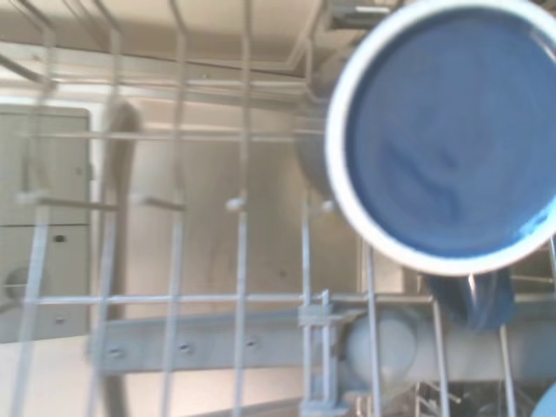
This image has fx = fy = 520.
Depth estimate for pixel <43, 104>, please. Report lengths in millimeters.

454 millimeters.

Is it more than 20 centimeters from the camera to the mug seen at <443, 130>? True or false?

False.

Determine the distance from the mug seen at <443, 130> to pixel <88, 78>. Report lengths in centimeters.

39.9 centimeters.

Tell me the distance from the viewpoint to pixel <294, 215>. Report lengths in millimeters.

575 millimeters.

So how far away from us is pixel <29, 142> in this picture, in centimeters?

44.7 centimeters.

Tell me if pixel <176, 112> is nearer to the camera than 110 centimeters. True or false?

True.

